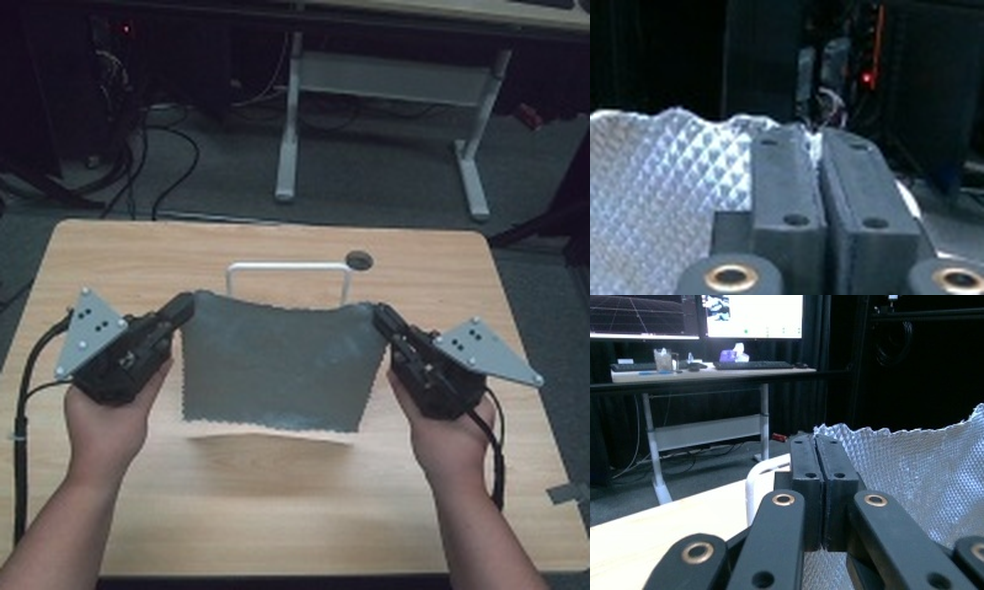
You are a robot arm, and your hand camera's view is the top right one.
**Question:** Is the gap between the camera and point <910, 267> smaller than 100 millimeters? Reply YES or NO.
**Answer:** YES

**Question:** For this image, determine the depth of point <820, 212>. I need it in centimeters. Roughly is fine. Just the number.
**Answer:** 9

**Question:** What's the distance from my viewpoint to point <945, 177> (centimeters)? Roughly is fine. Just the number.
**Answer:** 166

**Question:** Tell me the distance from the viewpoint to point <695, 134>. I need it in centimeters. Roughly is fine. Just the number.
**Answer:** 13

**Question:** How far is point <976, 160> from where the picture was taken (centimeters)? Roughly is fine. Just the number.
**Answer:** 204

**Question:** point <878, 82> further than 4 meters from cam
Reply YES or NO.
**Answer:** NO

